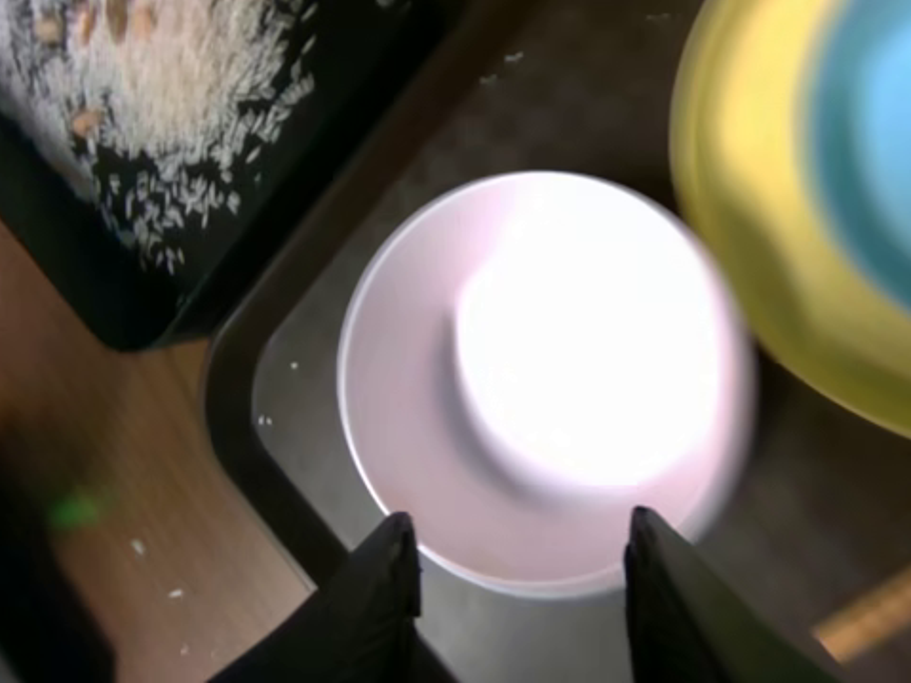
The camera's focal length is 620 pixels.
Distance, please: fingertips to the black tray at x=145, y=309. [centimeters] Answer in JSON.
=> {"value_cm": 23.9}
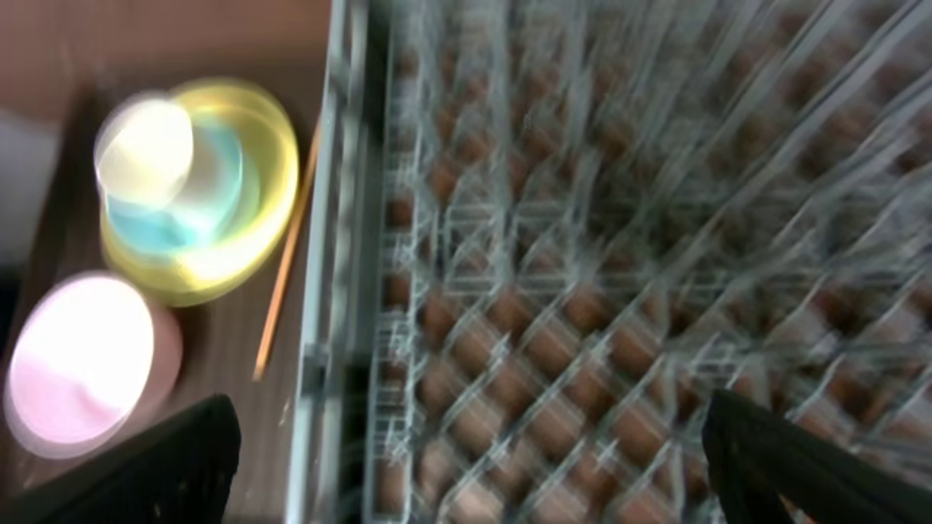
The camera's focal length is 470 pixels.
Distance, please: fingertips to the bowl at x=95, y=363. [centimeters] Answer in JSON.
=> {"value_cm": 43.0}
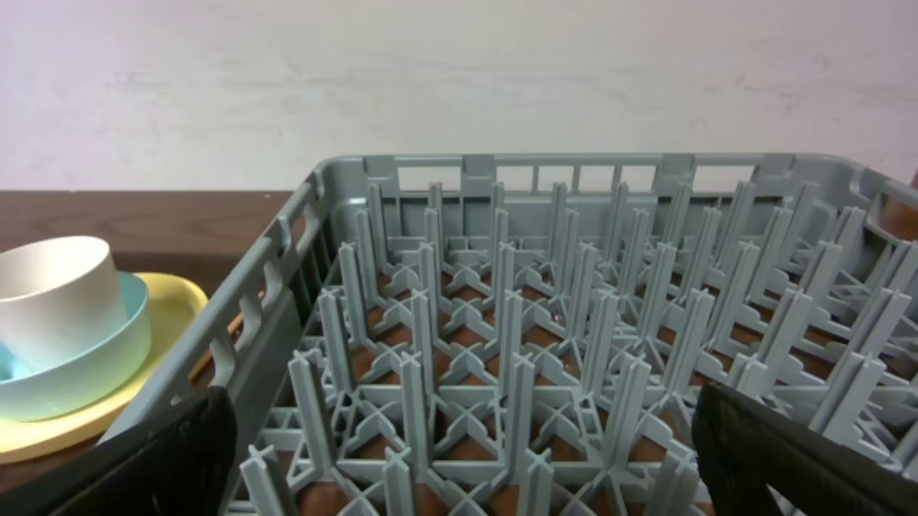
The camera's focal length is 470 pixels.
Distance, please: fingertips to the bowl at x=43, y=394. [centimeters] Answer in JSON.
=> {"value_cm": 31.3}
